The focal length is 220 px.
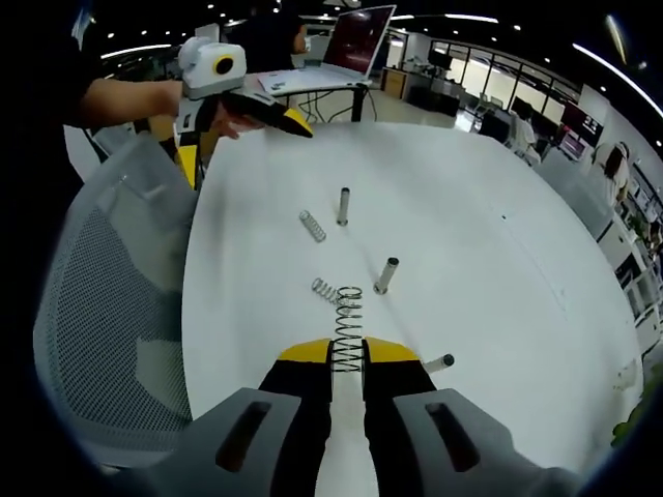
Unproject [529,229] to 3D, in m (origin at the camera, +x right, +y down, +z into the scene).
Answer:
(0.431, -0.032, 0.363)

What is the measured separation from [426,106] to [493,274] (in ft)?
16.967

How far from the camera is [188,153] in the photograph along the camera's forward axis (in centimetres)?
15.8

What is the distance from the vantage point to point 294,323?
21.4cm

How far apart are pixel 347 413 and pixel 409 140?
2.116 feet

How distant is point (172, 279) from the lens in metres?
0.241

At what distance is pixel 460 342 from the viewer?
0.208 metres

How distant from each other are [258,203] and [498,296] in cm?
39.5

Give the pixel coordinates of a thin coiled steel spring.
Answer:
(348, 326)

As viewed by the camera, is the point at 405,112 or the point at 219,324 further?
the point at 405,112

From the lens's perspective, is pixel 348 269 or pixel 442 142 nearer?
pixel 348 269

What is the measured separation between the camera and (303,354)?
3.53 inches

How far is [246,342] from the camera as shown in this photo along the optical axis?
19.3 centimetres

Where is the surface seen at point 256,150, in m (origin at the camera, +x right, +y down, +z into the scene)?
(-0.199, -0.217, 0.454)

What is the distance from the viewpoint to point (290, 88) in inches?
15.54

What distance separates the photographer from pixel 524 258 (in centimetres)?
30.4

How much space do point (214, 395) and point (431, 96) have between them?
5.448 metres

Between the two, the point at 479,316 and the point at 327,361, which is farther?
the point at 479,316
